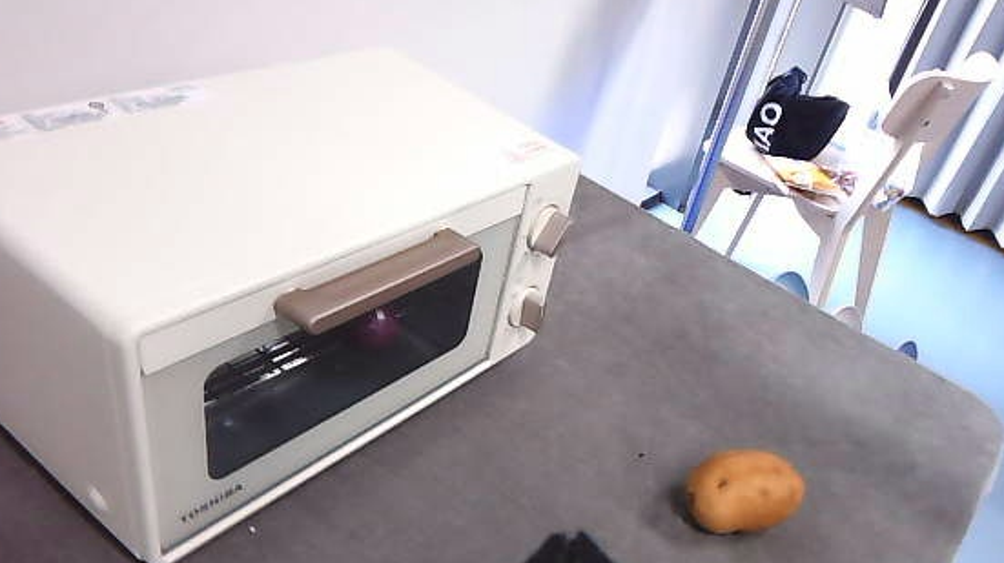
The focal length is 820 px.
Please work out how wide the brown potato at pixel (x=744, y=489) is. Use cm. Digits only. 6.1
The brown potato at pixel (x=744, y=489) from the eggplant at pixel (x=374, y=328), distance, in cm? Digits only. 28.9
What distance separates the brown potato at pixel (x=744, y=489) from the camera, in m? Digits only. 0.611
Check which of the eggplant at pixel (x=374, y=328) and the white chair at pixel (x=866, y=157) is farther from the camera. white chair
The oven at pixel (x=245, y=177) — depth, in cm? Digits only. 48.3
